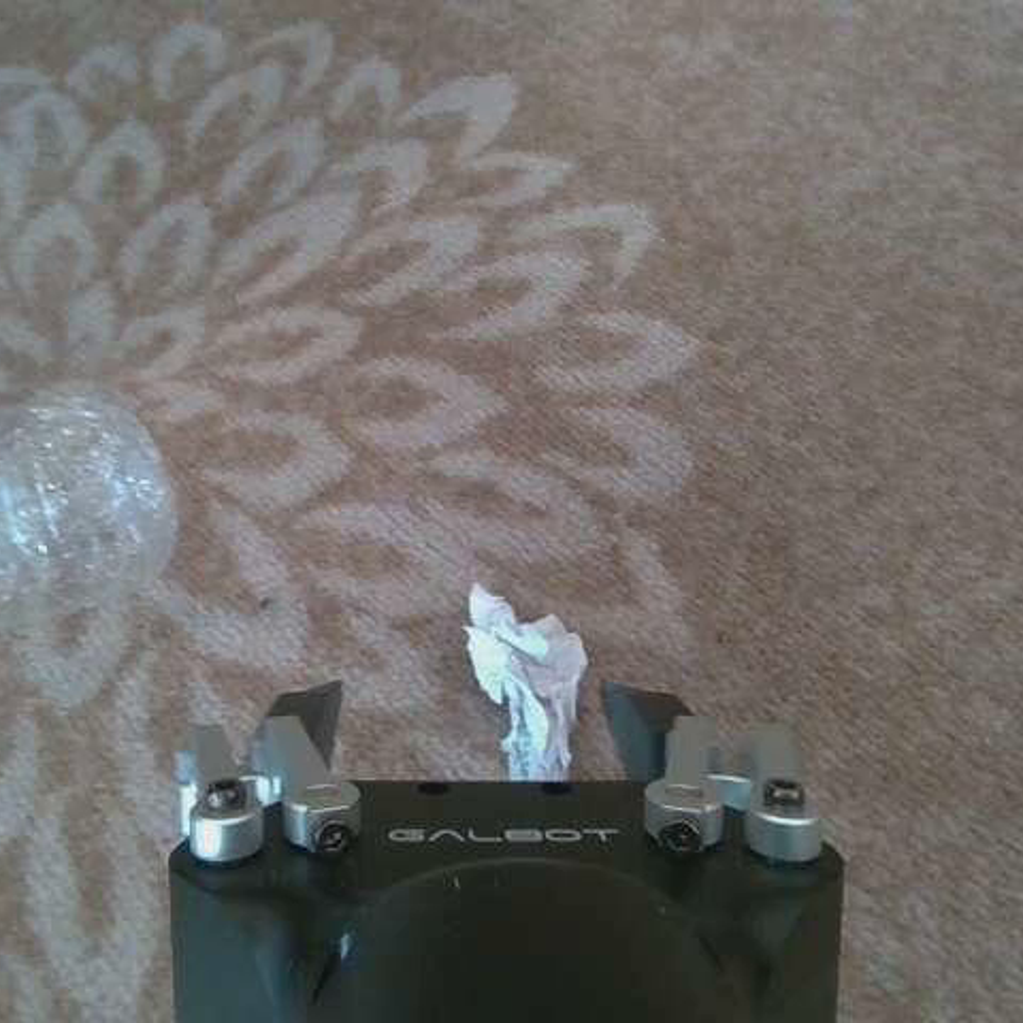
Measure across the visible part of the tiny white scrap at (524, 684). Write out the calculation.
Real span: about 2.8 cm
Opposite edges: (477, 680), (579, 690)
Span in the image = sqrt((579 - 477)^2 + (690 - 680)^2) = 102 px
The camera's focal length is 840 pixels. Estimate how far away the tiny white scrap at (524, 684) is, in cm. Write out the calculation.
Distance = focal length * real span / span in the image = 840 * 2.8 / 102 = 23.1 cm
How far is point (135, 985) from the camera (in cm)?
21.7
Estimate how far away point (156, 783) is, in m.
0.24
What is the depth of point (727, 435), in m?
0.27
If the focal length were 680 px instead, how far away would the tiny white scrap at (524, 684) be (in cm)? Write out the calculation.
Distance = focal length * real span / span in the image = 680 * 2.8 / 102 = 18.7 cm
